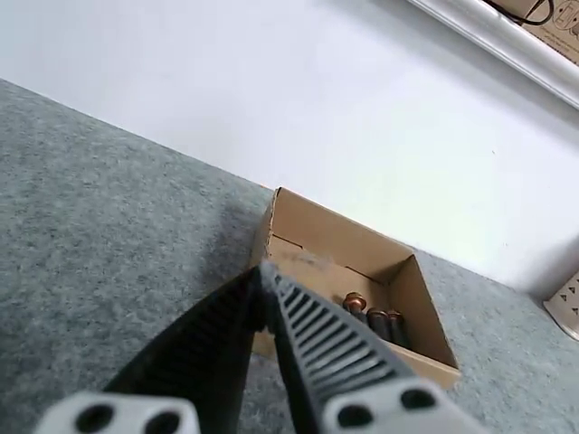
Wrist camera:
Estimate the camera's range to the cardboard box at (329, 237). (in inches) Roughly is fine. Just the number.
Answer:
16
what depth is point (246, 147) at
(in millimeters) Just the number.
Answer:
458
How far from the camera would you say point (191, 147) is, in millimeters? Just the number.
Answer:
452
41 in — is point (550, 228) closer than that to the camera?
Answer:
yes
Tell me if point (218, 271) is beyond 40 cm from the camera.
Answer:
no
